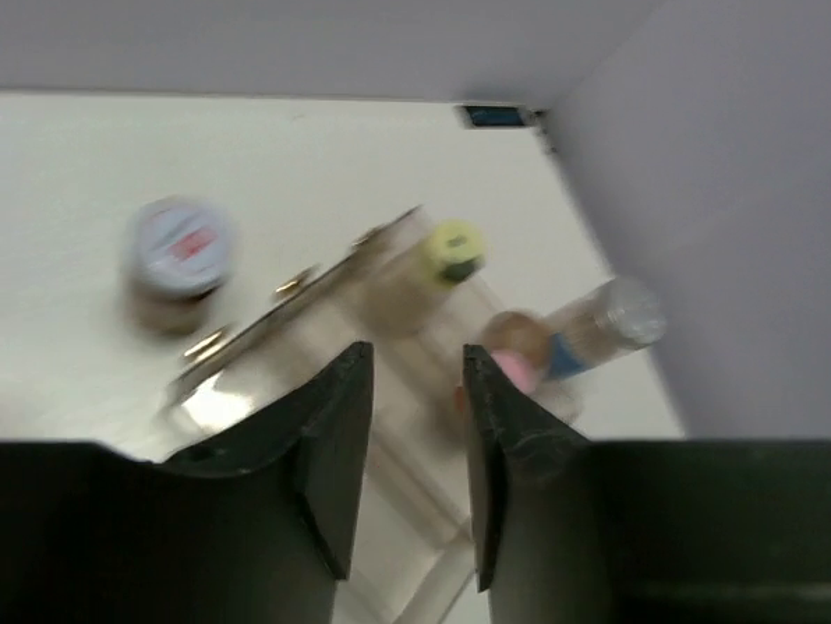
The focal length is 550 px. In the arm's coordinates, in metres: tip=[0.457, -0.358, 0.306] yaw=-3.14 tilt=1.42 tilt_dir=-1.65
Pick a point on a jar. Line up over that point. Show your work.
Jar: at (181, 246)
Spot straight below the gripper: (216, 500)
Offset right in the picture ≈ -0.063 m
Offset up in the picture ≈ 0.125 m
Picture right, in the arm's axes = (cos(yaw), sin(yaw)) = (cos(-3.14), sin(-3.14)) = (-1.000, -0.002)
Picture up, in the arm's axes = (-sin(yaw), cos(yaw)) = (0.002, -1.000)
Move = offset right × picture right + offset up × picture up = -0.063 × (-1.000, -0.002) + 0.125 × (0.002, -1.000) = (0.063, -0.125) m
New position = tip + move = (0.457, -0.358) + (0.063, -0.125) = (0.520, -0.483) m
Distance to move = √(0.063² + (-0.125)²) = 0.140 m
Lined up before the move (within 0.02 m)? 0.140 ≥ 0.02, so no
